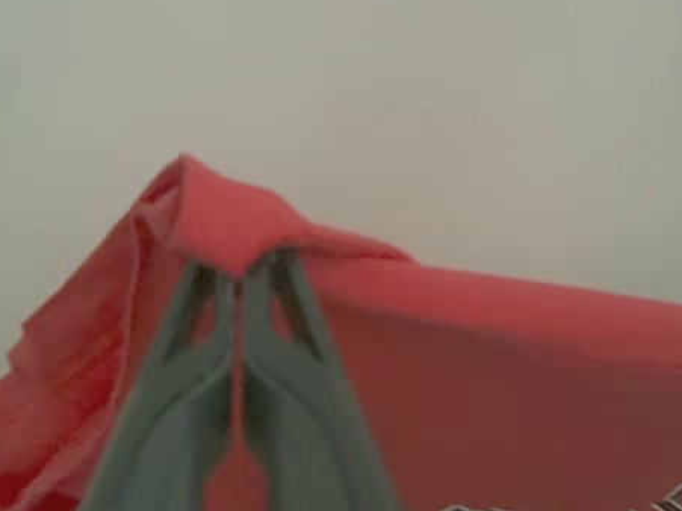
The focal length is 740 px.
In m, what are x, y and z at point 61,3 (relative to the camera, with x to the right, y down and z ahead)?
(-0.120, -0.109, 0.300)

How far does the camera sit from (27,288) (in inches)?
13.98

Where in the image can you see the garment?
(589, 366)

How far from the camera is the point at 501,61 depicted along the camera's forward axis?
40.6cm

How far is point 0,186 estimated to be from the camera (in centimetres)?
32.5

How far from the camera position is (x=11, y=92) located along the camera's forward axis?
30.7 cm

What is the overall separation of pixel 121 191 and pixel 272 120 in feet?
0.273

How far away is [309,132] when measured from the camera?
0.379 m

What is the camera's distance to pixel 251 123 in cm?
36.3

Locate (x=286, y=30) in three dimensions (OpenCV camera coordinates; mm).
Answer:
(-26, -107, 347)

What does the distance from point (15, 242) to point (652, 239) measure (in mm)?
418

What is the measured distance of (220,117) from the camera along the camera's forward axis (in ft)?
1.161

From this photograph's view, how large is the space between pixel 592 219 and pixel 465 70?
15.5 cm

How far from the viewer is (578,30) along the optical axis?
0.418 meters

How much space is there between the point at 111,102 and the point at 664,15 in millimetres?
313
